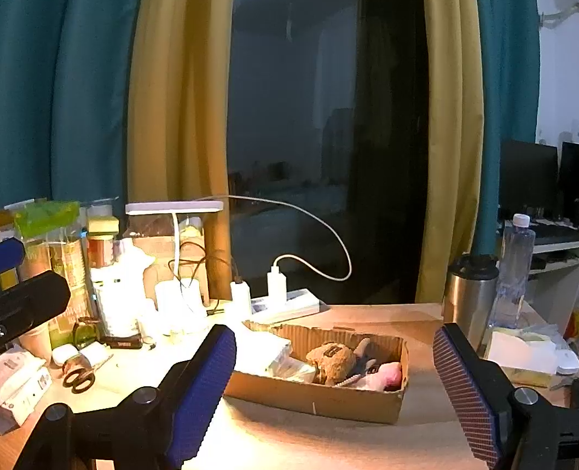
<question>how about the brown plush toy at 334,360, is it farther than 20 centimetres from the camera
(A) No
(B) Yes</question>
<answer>(B) Yes</answer>
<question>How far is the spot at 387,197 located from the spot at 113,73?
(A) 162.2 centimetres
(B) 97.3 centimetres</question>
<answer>(B) 97.3 centimetres</answer>
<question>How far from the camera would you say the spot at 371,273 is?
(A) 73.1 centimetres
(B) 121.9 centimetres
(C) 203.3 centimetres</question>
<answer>(B) 121.9 centimetres</answer>
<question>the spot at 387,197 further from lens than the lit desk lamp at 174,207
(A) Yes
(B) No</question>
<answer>(A) Yes</answer>
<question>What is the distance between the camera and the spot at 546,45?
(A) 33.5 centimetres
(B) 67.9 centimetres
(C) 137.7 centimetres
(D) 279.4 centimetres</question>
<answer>(C) 137.7 centimetres</answer>
